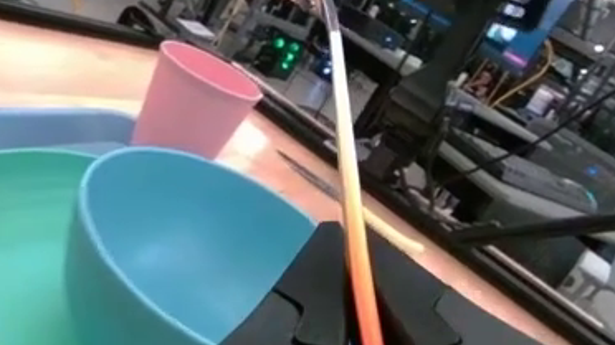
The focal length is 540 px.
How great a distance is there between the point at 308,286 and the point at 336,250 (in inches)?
0.63

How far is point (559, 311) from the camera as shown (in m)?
0.660

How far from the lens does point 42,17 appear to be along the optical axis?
2.003 ft

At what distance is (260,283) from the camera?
12.16 inches

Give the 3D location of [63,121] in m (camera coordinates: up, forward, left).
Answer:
(0.040, 0.407, 0.190)

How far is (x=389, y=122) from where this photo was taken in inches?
28.64

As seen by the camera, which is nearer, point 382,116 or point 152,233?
point 152,233

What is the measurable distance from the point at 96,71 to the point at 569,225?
0.563 m

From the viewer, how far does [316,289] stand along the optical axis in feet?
0.250

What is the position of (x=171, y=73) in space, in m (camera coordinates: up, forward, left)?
(0.069, 0.364, 0.095)

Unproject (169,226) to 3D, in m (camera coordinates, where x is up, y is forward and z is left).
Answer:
(-0.030, 0.298, 0.077)

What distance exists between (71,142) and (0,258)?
0.171 m

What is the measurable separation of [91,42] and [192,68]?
1.073ft

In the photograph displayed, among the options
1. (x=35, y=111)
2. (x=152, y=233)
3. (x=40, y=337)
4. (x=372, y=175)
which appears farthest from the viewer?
(x=372, y=175)

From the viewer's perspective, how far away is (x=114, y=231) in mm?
260

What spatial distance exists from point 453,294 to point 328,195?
0.566 meters

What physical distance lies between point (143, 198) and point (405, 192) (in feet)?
1.677

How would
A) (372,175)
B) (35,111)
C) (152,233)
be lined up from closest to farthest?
(152,233)
(35,111)
(372,175)

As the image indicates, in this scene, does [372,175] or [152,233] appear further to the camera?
[372,175]

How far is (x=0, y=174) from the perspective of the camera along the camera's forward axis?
0.286 metres

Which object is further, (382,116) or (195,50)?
(382,116)

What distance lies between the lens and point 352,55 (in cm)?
130.5

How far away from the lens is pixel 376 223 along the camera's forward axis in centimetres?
63.0
